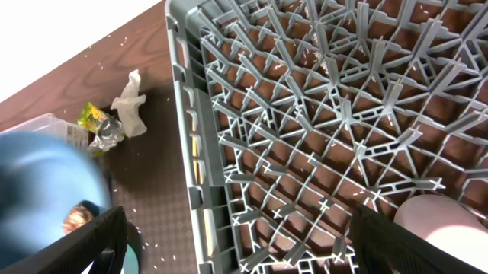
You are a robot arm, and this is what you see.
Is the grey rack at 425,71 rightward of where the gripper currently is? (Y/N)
Y.

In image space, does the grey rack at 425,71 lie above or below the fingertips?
Above.

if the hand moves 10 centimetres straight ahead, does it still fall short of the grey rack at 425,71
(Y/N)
Y.

